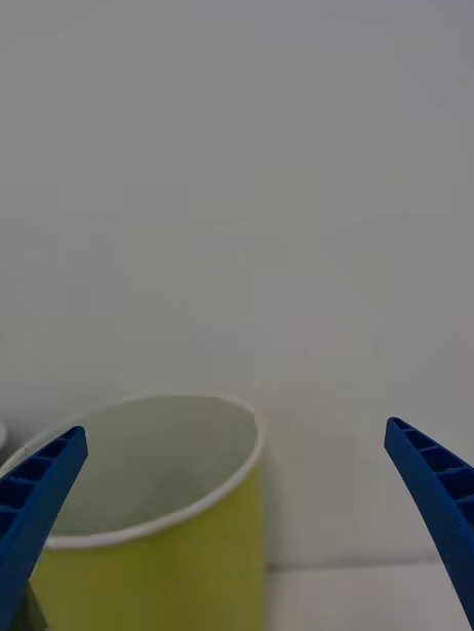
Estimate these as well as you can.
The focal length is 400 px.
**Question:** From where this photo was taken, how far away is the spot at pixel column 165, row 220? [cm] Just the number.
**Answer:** 36.0

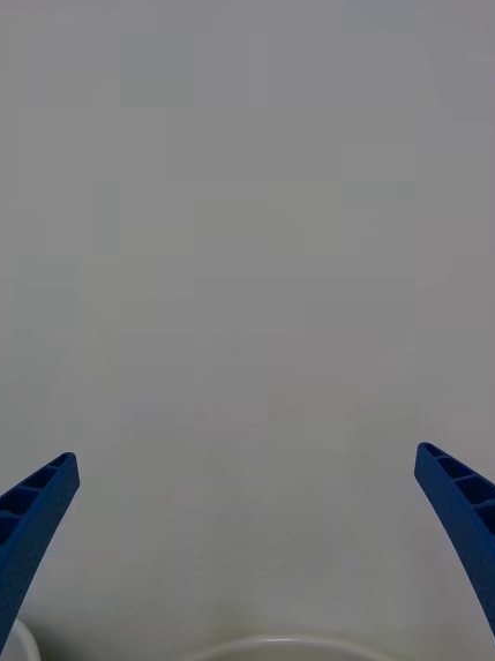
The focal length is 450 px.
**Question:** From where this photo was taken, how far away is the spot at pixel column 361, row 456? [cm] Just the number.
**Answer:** 22.2

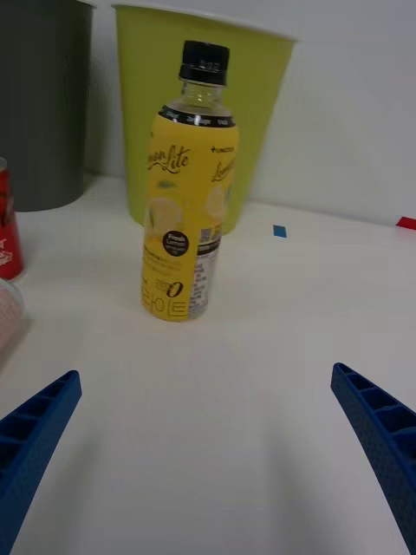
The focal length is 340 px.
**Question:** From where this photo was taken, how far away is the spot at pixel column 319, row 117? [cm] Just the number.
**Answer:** 49.5

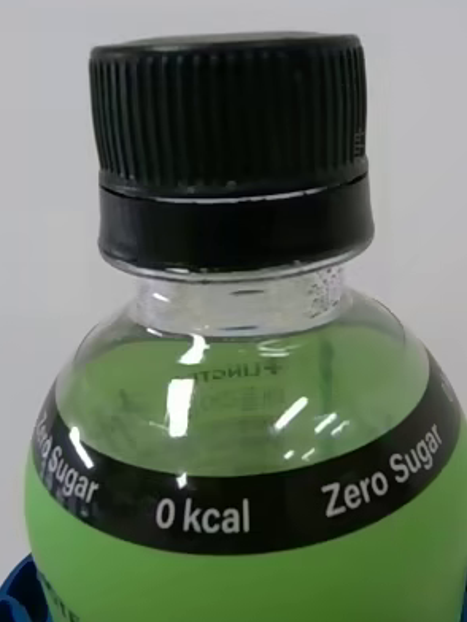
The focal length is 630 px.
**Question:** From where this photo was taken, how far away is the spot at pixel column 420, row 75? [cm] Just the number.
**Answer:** 36.1

